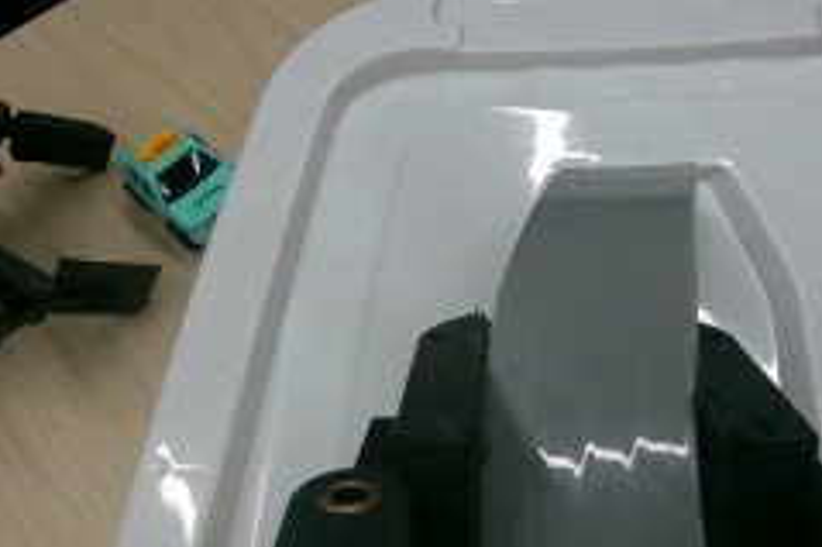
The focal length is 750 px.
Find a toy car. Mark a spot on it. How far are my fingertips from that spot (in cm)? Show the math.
Where the fingertips would meet: at (563, 370), depth ≈ 11.2 cm
Toy car: at (173, 166), depth ≈ 32.8 cm
Forward = object depth - fingertip depth = 32.8 - 11.2 = 21.6 cm
Right of the fingertips ≈ -15.4 cm
Down from the fingertips ≈ -7.7 cm
Distance = sqrt(forward^2 + right^2 + down^2) = sqrt(21.6^2 + (-15.4)^2 + (-7.7)^2) = 27.6 cm
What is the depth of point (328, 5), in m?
0.416
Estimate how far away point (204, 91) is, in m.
0.392
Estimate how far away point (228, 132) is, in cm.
37.4
